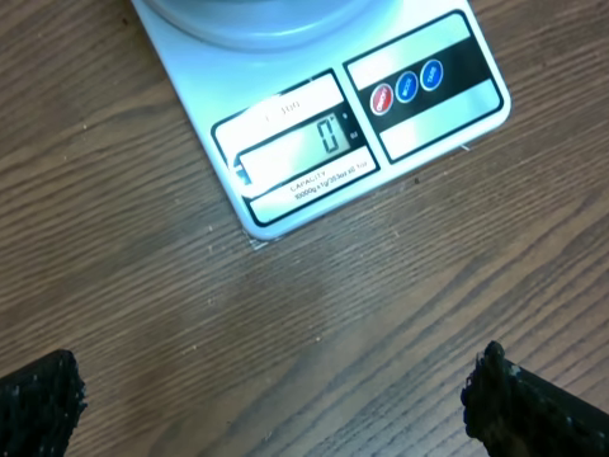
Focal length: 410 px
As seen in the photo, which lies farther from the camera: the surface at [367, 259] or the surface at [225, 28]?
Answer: The surface at [367, 259]
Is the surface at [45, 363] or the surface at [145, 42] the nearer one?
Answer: The surface at [45, 363]
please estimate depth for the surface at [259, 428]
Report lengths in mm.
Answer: 208 mm
